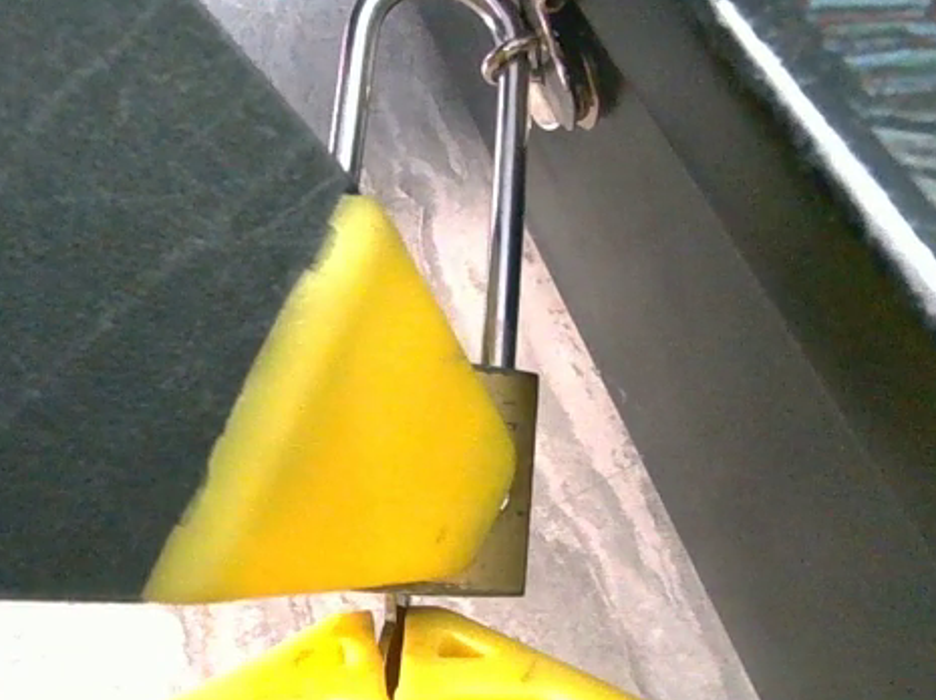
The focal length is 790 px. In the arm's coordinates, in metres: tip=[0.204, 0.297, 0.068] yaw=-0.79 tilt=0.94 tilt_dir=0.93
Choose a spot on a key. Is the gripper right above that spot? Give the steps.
Key: at (393, 624)
Where the gripper would land: (394, 653)
Gap right in the picture ≈ 0.002 m
Gap up in the picture ≈ 0.002 m
Picture right, in the arm's axes = (cos(yaw), sin(yaw)) = (cos(-0.79), sin(-0.79)) = (0.704, -0.710)
Picture up, in the arm's axes = (-sin(yaw), cos(yaw)) = (0.710, 0.704)
Move = gap right * picture right + gap up * picture up = 0.002 * (0.704, -0.710) + 0.002 * (0.710, 0.704) = (0.003, 0.000) m
Goal = tip + move = (0.204, 0.297) + (0.003, 0.000) = (0.207, 0.297) m
Distance to move = sqrt(0.003^2 + 0.000^2) = 0.003 m
Lined up (within 0.02 m)? 0.003 < 0.02, so yes
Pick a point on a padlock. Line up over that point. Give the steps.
Padlock: at (518, 528)
Where the gripper would land: (394, 653)
Gap right in the picture ≈ 0.016 m
Gap up in the picture ≈ 0.012 m
Picture right, in the arm's axes = (cos(yaw), sin(yaw)) = (cos(-0.79), sin(-0.79)) = (0.704, -0.710)
Picture up, in the arm's axes = (-sin(yaw), cos(yaw)) = (0.710, 0.704)
Move = gap right * picture right + gap up * picture up = 0.016 * (0.704, -0.710) + 0.012 * (0.710, 0.704) = (0.020, -0.003) m
Goal = tip + move = (0.204, 0.297) + (0.020, -0.003) = (0.224, 0.294) m
Distance to move = sqrt(0.020^2 + (-0.003)^2) = 0.02022 m
Lined up before the move (within 0.02 m)? 0.02022 >= 0.02, so no
